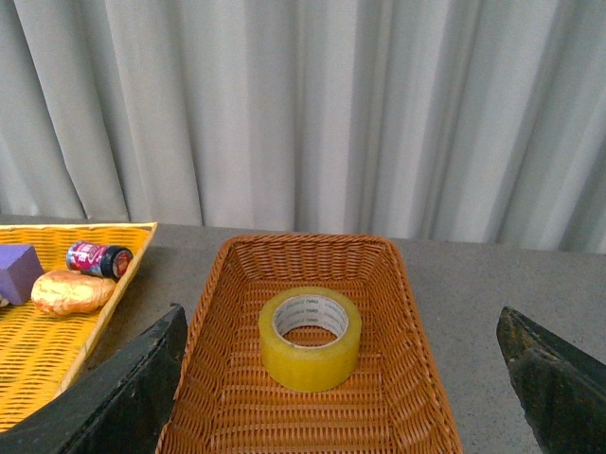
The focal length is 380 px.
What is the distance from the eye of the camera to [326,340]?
1.474 ft

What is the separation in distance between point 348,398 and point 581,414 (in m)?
0.342

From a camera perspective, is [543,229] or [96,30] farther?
[543,229]

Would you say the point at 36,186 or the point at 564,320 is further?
the point at 36,186

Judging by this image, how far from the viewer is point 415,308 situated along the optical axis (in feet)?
1.367

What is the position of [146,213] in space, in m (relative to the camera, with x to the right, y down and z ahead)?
(-0.297, -0.035, 0.712)

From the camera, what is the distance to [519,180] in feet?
2.118

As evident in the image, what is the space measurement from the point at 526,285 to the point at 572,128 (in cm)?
24.6

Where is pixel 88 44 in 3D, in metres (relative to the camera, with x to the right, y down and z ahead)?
(-0.329, -0.286, 0.571)

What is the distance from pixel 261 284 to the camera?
53.9cm

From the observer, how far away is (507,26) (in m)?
0.508

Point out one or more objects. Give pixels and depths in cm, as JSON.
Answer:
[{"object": "roll", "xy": [310, 339], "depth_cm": 45.2}]

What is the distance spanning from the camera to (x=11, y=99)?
589 millimetres

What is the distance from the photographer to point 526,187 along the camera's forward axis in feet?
2.110

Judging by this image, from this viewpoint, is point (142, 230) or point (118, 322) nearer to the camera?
point (118, 322)

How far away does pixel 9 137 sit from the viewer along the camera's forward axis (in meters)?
0.625

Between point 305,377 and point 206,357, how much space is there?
0.103m

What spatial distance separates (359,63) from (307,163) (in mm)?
177
